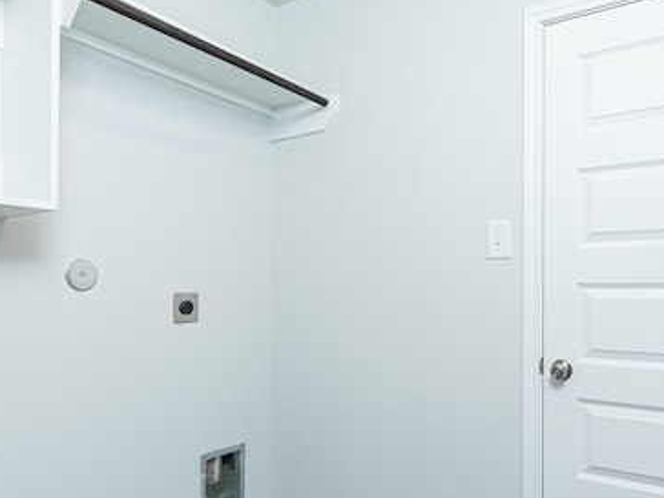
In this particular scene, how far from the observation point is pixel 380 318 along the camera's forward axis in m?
2.07

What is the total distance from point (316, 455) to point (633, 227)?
4.78ft

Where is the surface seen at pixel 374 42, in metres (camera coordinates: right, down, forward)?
(0.17, -0.77, 2.17)

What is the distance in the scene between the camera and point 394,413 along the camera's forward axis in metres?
2.01

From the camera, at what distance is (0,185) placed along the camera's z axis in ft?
5.05

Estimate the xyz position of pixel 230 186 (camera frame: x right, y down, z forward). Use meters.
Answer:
(-0.39, -0.24, 2.25)

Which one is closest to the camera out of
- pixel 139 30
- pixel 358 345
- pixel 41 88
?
pixel 41 88

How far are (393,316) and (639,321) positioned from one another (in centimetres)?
83

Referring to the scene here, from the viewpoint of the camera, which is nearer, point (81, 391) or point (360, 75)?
point (81, 391)

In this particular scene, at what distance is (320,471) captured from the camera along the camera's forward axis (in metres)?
2.20

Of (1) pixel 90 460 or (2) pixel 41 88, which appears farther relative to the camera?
(1) pixel 90 460

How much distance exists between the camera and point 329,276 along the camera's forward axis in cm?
223

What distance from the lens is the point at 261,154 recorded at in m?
2.40

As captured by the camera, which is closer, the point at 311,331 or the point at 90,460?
the point at 90,460

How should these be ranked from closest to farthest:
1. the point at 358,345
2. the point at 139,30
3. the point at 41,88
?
the point at 41,88 → the point at 139,30 → the point at 358,345

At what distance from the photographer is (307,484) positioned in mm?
2234

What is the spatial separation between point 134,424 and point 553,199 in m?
1.55

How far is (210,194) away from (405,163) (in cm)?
74

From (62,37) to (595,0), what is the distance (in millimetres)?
1568

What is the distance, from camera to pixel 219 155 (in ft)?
7.25

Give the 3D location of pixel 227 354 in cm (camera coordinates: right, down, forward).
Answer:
(-41, 42, 219)

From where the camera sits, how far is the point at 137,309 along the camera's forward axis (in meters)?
1.90

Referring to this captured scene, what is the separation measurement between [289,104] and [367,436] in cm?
137
